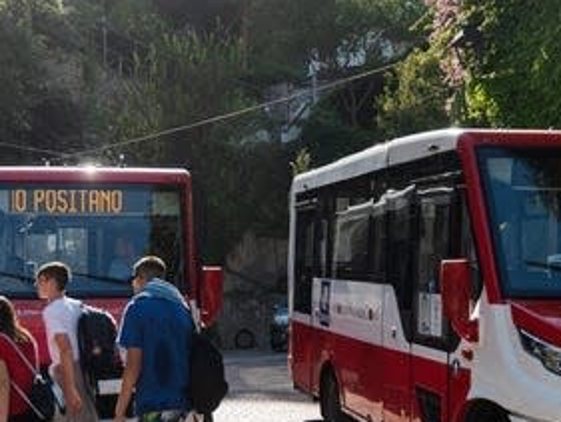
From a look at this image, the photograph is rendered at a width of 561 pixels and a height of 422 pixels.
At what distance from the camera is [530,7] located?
14.5 metres

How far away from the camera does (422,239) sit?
25.1 ft

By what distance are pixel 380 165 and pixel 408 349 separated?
5.93 feet

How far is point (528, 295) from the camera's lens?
6.45m

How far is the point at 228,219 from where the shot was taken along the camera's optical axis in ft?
131

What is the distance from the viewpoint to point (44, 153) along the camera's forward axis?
38.7 meters

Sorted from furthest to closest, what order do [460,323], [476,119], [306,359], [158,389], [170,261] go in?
[476,119] → [306,359] → [170,261] → [460,323] → [158,389]

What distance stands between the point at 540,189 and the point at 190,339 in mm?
2863

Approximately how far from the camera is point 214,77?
39.6 meters

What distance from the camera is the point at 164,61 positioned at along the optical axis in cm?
3946

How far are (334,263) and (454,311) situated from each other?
141 inches

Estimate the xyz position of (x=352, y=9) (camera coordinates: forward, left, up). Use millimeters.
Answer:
(50966, -3706, 10530)

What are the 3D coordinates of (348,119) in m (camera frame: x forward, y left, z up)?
(45.79, -3.17, 4.32)

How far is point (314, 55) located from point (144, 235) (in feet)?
144

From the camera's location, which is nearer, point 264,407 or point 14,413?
point 14,413

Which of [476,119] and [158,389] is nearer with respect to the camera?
[158,389]

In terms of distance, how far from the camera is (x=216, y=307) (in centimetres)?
851

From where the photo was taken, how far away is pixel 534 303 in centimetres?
638

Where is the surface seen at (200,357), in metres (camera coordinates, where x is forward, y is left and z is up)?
(5.35, 0.46, -0.83)

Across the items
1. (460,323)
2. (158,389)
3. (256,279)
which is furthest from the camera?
(256,279)

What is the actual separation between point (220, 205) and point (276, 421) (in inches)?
1099

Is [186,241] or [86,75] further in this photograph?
[86,75]

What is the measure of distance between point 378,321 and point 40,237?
3.13 m
